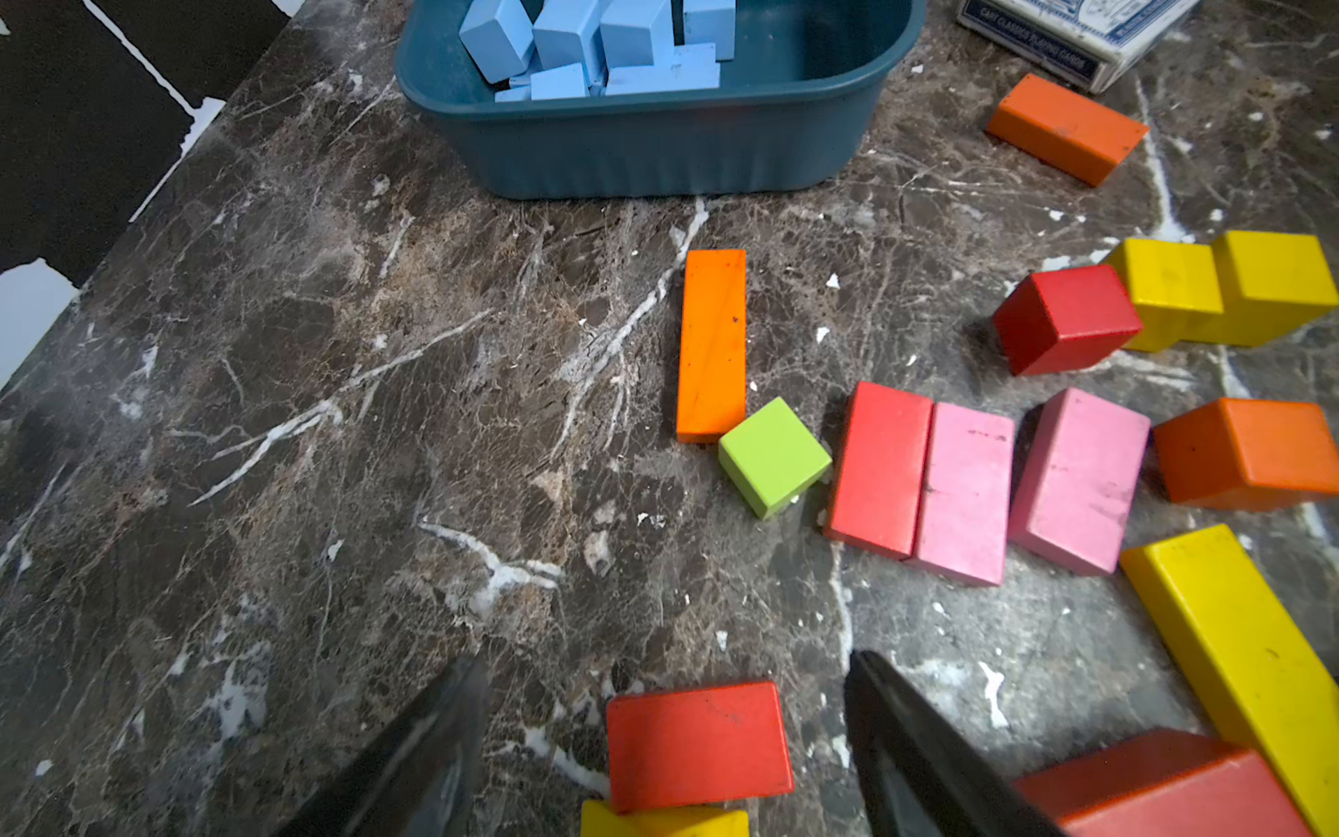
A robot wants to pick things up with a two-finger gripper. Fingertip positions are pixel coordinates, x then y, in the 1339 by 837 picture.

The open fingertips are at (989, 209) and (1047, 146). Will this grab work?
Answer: No

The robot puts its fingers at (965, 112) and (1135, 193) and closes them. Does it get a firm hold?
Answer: Yes

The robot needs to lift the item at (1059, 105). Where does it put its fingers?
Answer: [[988, 102], [1133, 177]]

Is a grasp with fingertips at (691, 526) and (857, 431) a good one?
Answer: Yes

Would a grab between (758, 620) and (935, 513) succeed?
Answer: No

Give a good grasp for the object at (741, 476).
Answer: [[717, 506], [818, 430]]

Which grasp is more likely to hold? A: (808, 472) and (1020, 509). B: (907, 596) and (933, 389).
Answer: B

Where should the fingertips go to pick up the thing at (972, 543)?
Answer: [[886, 592], [934, 386]]

